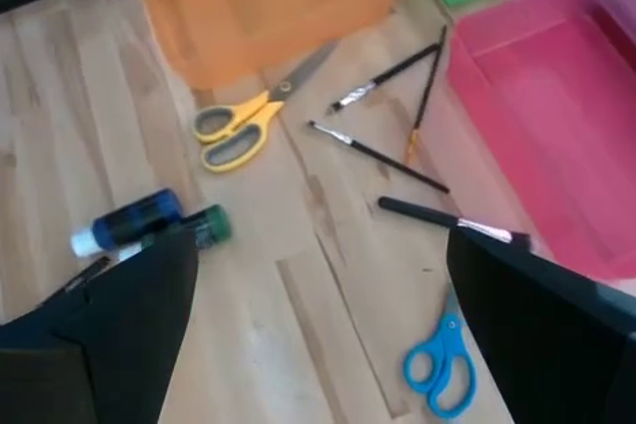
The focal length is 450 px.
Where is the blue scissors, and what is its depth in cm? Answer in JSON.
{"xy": [443, 347], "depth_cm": 36.6}
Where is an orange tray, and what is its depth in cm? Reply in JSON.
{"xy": [253, 3], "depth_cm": 51.3}
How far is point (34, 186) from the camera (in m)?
0.46
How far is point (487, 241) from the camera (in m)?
0.10
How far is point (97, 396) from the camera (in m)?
0.06
